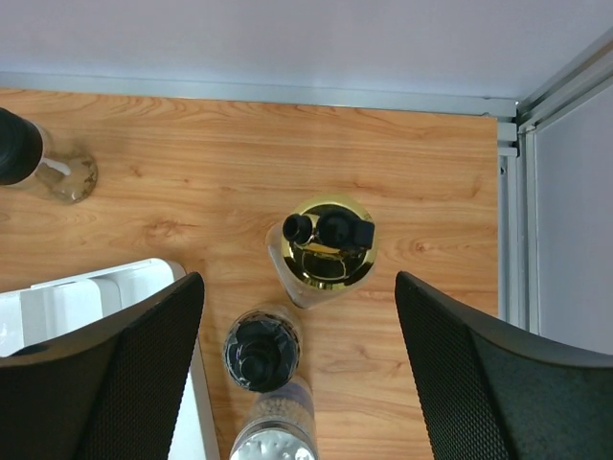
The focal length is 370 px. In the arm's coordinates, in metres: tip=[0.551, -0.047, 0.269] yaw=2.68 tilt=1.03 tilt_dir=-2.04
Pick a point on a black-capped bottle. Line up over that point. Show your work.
Black-capped bottle: pixel (19, 149)
Spot straight below the gripper: (299, 279)
Error right in the picture: about -0.229 m
Error up in the picture: about 0.110 m
Picture right, in the arm's axes = (cos(yaw), sin(yaw)) = (cos(2.68), sin(2.68)) = (-0.895, 0.445)
Picture up, in the arm's axes = (-sin(yaw), cos(yaw)) = (-0.445, -0.895)
Move = error right * picture right + error up * picture up = -0.229 * (-0.895, 0.445) + 0.110 * (-0.445, -0.895) = (0.156, -0.200) m
New position = tip + move = (0.551, -0.047) + (0.156, -0.200) = (0.707, -0.247) m
Distance to move = sqrt(0.156^2 + (-0.200)^2) = 0.254 m
Lined up before the move (within 0.02 m)? 0.254 >= 0.02, so no
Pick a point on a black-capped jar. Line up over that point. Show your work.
Black-capped jar: pixel (261, 350)
Spot straight below the gripper: (299, 279)
Error right in the picture: about -0.026 m
Error up in the picture: about -0.044 m
Picture right, in the arm's axes = (cos(yaw), sin(yaw)) = (cos(2.68), sin(2.68)) = (-0.895, 0.445)
Picture up, in the arm's axes = (-sin(yaw), cos(yaw)) = (-0.445, -0.895)
Move = error right * picture right + error up * picture up = -0.026 * (-0.895, 0.445) + (-0.044) * (-0.445, -0.895) = (0.043, 0.028) m
New position = tip + move = (0.551, -0.047) + (0.043, 0.028) = (0.594, -0.019) m
Distance to move = sqrt(0.043^2 + 0.028^2) = 0.051 m
Lined up before the move (within 0.02 m)? 0.051 >= 0.02, so no
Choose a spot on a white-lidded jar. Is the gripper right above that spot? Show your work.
White-lidded jar: pixel (275, 436)
Spot straight below the gripper: (299, 279)
Error right in the picture: about -0.015 m
Error up in the picture: about -0.095 m
Picture right, in the arm's axes = (cos(yaw), sin(yaw)) = (cos(2.68), sin(2.68)) = (-0.895, 0.445)
Picture up, in the arm's axes = (-sin(yaw), cos(yaw)) = (-0.445, -0.895)
Move = error right * picture right + error up * picture up = -0.015 * (-0.895, 0.445) + (-0.095) * (-0.445, -0.895) = (0.056, 0.078) m
New position = tip + move = (0.551, -0.047) + (0.056, 0.078) = (0.607, 0.031) m
Distance to move = sqrt(0.056^2 + 0.078^2) = 0.096 m
Lined up (within 0.02 m)? 0.096 >= 0.02, so no
